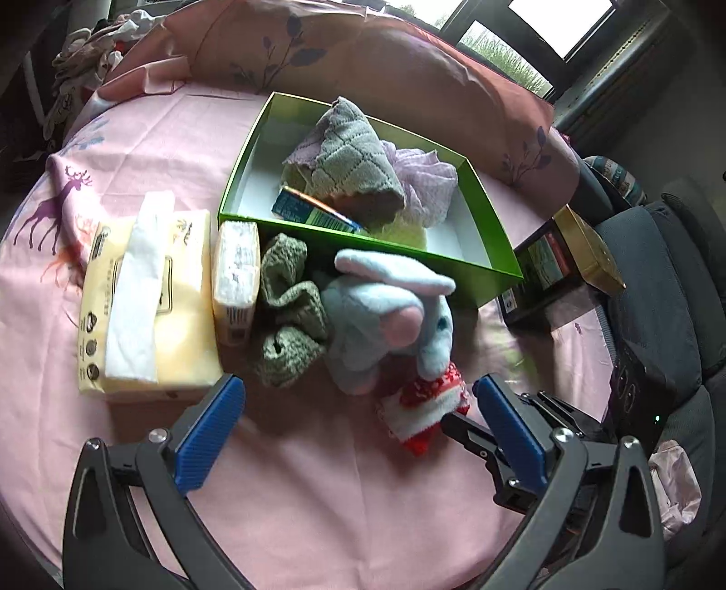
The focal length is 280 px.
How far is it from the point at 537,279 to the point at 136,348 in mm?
366

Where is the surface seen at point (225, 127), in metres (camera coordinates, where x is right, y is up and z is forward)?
(-0.179, 0.219, 0.279)

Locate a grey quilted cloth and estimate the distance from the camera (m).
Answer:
[359,159], 0.216 m

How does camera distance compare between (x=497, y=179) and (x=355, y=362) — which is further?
(x=497, y=179)

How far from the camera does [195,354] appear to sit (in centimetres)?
12.3

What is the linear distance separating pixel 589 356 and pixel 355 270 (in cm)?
53.4

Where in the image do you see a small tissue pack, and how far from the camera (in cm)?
(236, 276), 13.3 cm

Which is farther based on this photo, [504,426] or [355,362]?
[355,362]

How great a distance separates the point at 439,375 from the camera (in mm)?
171

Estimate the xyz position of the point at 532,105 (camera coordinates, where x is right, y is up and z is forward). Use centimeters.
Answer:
(40.8, 46.3, 46.3)

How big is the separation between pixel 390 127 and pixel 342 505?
0.380 metres

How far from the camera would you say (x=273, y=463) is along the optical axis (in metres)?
0.150

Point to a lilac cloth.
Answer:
[427,182]

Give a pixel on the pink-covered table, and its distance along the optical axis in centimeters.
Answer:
(318, 477), 15.6 centimeters

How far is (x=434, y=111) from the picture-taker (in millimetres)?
460

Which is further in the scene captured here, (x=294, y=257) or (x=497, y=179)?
(x=497, y=179)

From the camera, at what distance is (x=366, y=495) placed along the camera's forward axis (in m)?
0.161

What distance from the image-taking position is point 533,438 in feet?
0.216

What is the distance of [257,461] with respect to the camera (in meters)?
0.147

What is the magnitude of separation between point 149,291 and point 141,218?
5.3cm

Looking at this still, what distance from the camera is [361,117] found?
0.796 feet
